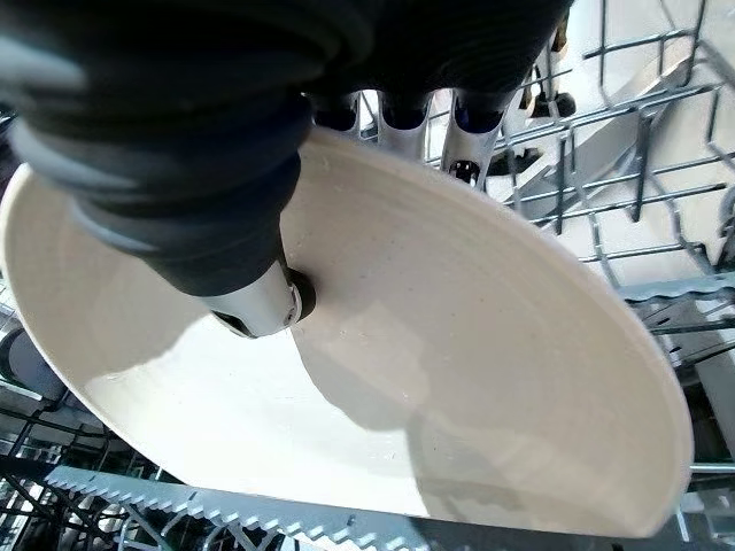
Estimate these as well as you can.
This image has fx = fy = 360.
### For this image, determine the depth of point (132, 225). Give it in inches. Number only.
2.4

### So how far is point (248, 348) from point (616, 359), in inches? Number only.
5.7

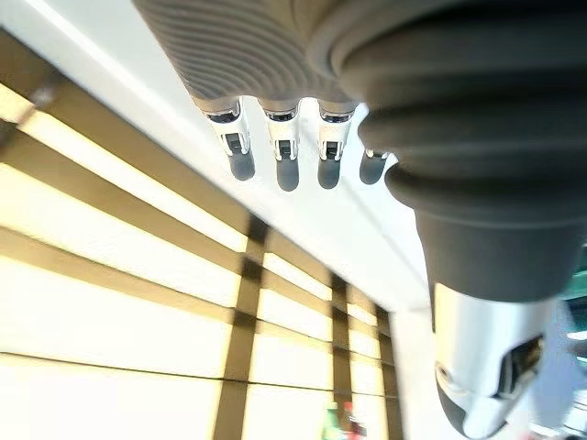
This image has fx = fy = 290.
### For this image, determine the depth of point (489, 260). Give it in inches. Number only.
2.8

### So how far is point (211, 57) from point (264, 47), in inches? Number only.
0.7

